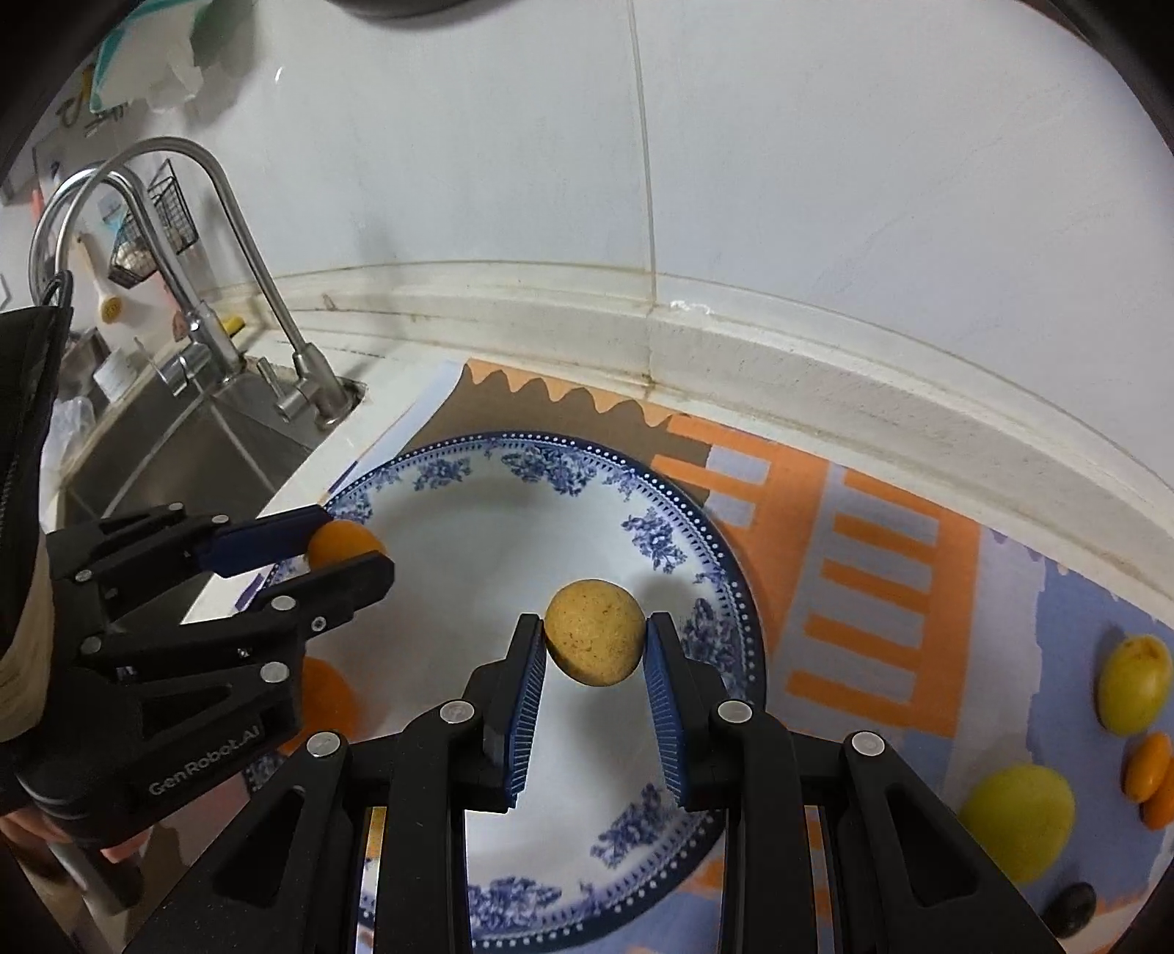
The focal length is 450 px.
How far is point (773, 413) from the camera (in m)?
0.22
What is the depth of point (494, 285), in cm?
25.5
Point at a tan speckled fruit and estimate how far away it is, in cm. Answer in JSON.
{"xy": [593, 621], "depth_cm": 10.4}
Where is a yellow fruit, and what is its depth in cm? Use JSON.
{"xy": [336, 541], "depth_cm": 15.0}
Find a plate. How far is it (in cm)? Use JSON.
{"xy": [483, 521], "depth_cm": 19.4}
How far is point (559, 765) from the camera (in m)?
0.13
